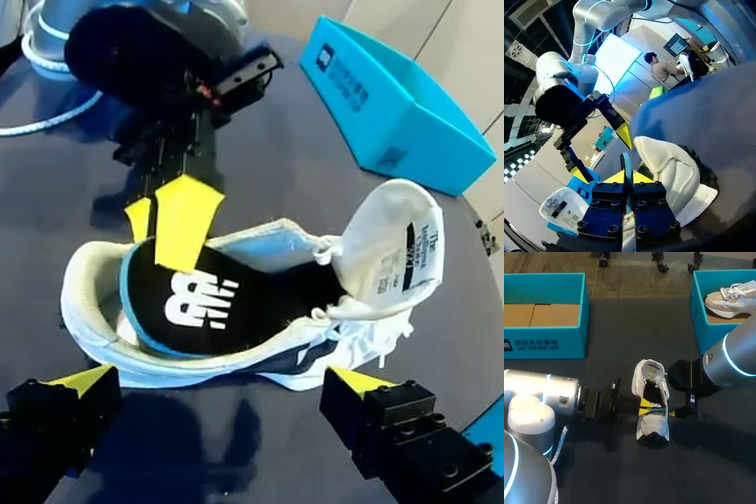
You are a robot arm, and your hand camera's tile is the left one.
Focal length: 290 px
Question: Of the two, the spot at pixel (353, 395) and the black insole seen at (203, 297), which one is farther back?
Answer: Farther: the black insole seen at (203, 297)

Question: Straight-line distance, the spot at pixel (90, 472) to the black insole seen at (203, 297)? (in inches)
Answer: That's roughly 6.8in.

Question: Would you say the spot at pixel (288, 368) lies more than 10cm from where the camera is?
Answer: yes

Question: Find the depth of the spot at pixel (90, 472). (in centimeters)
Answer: Depth: 14.1cm.

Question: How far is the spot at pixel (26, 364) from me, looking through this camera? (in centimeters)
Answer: About 16.2cm.

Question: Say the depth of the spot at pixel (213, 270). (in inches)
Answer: 6.2in, roughly.

